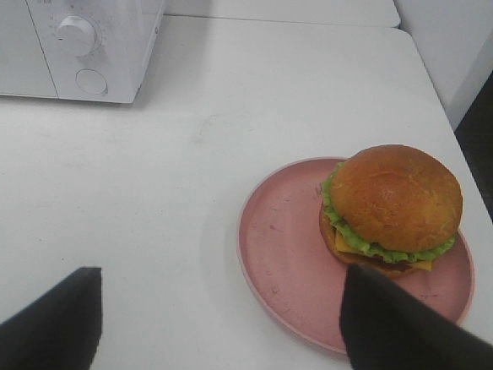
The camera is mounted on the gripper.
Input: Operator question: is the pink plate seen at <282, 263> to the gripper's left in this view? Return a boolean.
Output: False
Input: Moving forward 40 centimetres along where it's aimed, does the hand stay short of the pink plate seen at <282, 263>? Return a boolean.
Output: False
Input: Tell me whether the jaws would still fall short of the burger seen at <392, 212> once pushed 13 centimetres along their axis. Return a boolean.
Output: True
